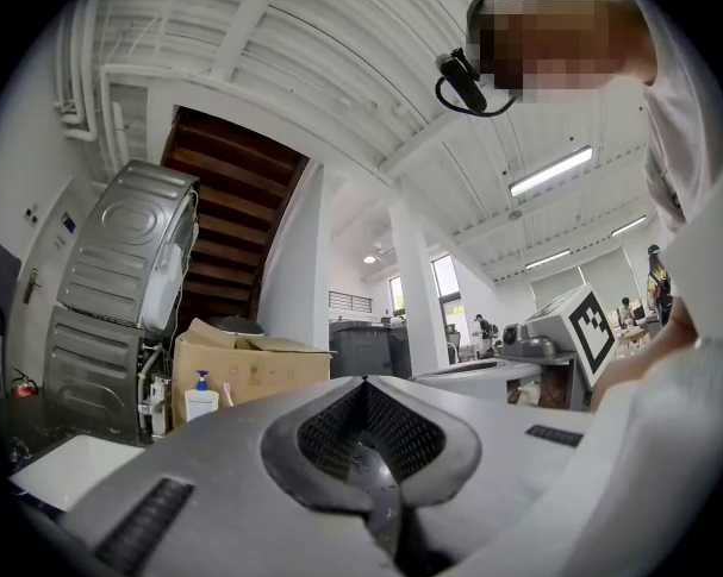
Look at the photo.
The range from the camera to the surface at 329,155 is 138 centimetres.
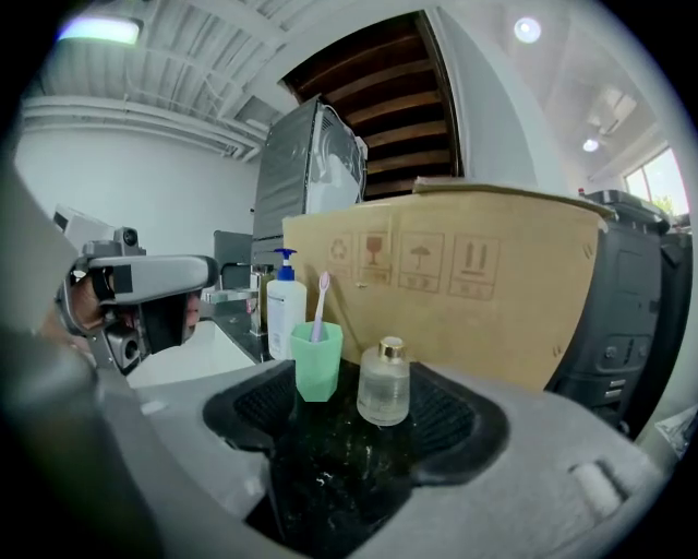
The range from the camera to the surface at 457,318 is 17 centimetres.
